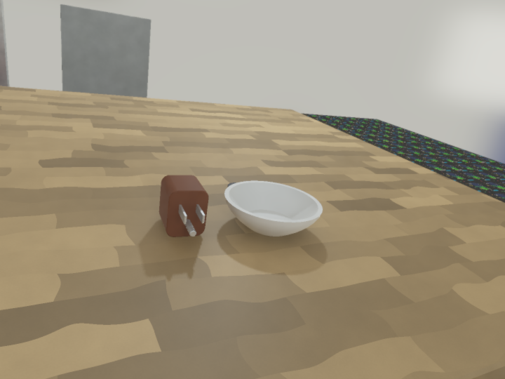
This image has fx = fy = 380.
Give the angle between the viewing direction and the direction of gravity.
69 deg
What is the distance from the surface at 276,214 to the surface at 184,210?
9 cm
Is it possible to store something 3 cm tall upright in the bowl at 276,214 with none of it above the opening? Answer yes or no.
No
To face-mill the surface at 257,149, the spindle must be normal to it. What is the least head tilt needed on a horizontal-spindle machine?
90 deg
